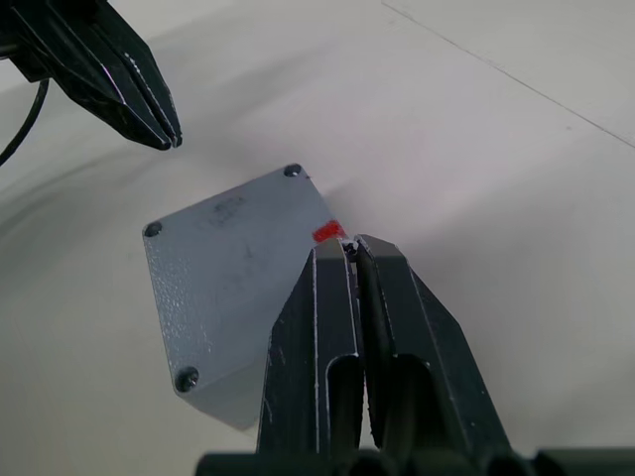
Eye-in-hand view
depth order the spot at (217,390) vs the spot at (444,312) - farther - the spot at (217,390)
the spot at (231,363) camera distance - 11.6 centimetres
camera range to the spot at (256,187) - 15.9 centimetres
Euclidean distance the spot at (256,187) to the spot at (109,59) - 6.7 centimetres
